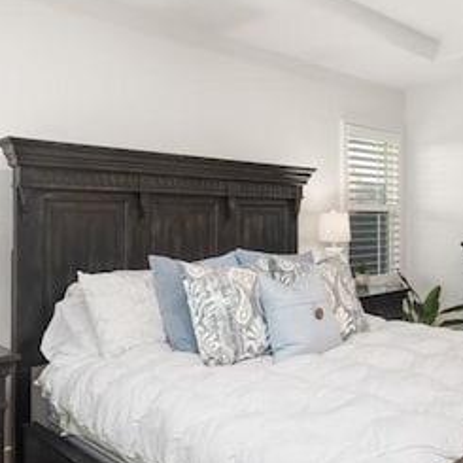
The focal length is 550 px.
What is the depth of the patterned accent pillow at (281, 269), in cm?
285.7
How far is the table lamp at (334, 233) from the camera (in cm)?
417.6
